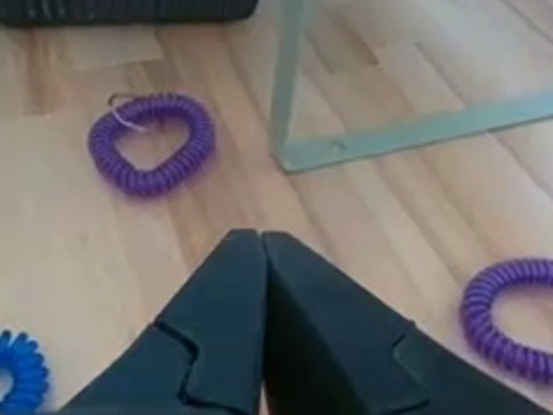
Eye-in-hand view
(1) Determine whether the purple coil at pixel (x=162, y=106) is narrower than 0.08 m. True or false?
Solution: True.
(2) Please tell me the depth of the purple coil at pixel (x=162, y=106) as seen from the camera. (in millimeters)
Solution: 316 mm.
